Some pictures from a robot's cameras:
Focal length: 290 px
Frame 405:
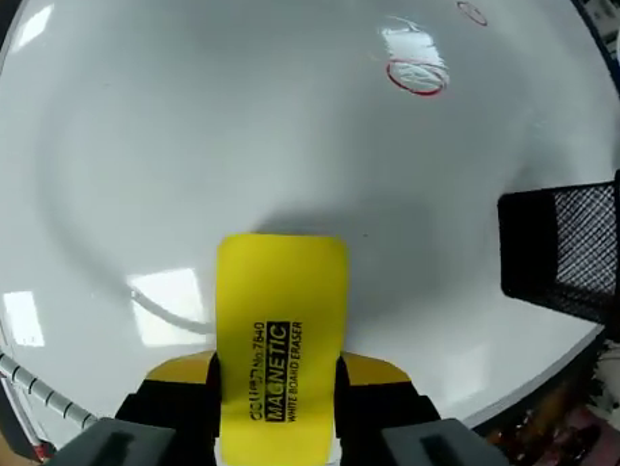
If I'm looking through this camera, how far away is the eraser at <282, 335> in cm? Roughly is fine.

About 9 cm.

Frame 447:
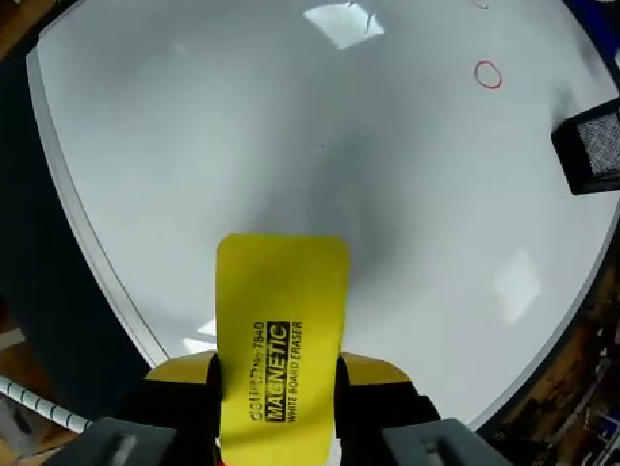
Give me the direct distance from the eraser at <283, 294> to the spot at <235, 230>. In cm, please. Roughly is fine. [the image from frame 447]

About 9 cm.

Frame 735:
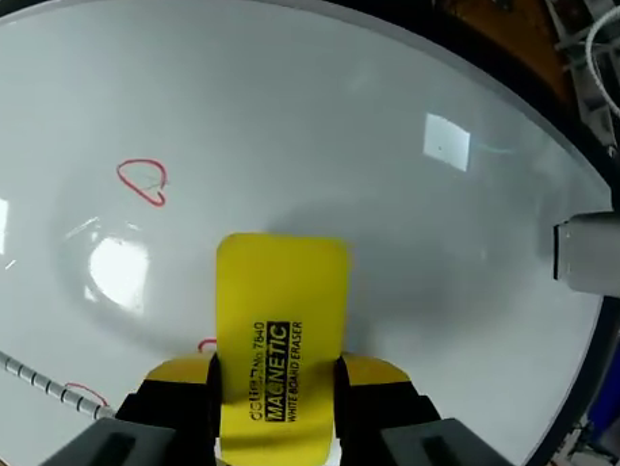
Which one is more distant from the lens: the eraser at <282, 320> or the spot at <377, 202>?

The spot at <377, 202>.

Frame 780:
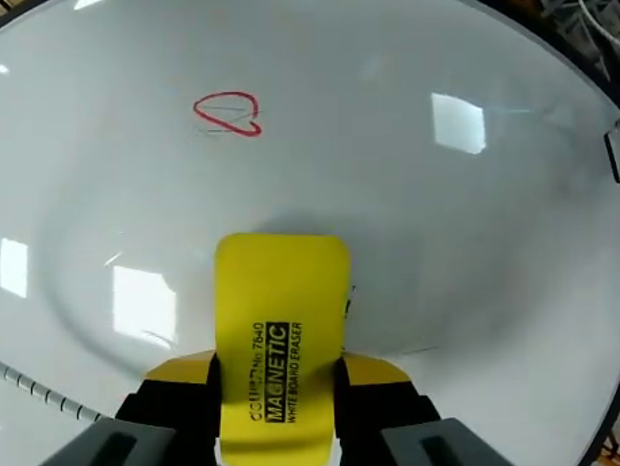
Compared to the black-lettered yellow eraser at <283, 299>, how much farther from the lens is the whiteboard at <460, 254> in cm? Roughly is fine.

About 4 cm.

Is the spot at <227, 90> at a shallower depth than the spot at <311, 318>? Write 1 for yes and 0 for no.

0

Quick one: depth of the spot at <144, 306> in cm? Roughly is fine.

About 12 cm.

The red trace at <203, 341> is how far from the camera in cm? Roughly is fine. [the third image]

About 15 cm.

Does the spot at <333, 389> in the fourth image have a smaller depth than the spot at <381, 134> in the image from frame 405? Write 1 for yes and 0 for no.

1

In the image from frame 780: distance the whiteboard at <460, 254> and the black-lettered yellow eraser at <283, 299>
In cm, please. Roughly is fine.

About 10 cm.

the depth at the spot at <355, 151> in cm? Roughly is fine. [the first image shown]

About 15 cm.

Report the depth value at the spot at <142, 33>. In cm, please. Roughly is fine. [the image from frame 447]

About 16 cm.

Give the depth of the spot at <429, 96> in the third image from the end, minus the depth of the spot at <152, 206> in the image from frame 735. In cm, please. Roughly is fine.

5 cm.

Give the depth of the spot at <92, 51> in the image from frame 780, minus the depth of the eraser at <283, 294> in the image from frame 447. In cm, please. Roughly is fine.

3 cm.

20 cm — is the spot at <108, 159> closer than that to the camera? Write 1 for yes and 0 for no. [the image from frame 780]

1

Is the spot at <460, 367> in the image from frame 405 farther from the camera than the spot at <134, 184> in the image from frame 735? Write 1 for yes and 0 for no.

1

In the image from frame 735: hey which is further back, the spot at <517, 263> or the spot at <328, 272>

The spot at <517, 263>.

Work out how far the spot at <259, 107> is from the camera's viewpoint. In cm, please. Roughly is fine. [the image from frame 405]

About 14 cm.

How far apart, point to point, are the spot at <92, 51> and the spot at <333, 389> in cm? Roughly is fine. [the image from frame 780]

About 24 cm.

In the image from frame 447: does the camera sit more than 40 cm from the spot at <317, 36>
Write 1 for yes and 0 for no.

0

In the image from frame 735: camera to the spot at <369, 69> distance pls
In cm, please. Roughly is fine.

About 16 cm.

